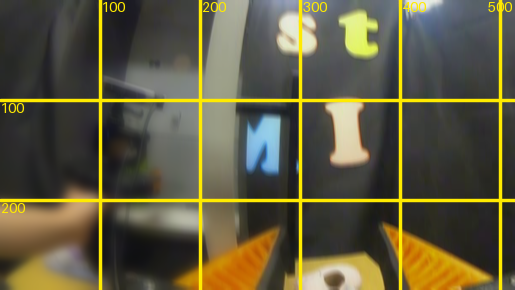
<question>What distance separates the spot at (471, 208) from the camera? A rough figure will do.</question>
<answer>659 millimetres</answer>
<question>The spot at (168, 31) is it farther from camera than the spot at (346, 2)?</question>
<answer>no</answer>
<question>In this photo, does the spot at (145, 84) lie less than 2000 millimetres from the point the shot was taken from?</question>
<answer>yes</answer>
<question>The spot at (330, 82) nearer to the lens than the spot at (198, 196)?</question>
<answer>no</answer>
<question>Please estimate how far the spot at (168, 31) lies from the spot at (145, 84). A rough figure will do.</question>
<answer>195 millimetres</answer>
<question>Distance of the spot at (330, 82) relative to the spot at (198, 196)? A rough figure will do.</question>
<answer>717 millimetres</answer>
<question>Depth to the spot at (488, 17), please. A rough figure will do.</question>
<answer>617 millimetres</answer>
